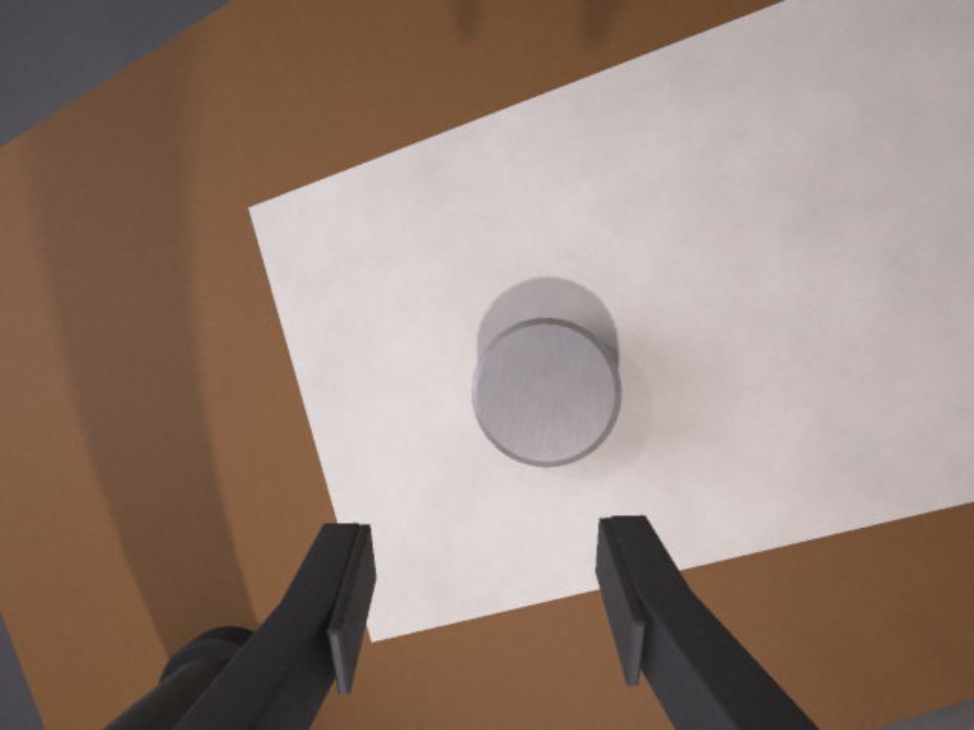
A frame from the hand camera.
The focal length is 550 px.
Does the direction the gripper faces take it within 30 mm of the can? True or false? false
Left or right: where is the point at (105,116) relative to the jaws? left
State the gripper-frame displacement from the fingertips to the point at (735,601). right: 150 mm; down: 172 mm; forward: 154 mm
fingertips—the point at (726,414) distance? 253 mm
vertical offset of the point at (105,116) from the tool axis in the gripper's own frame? up: 98 mm
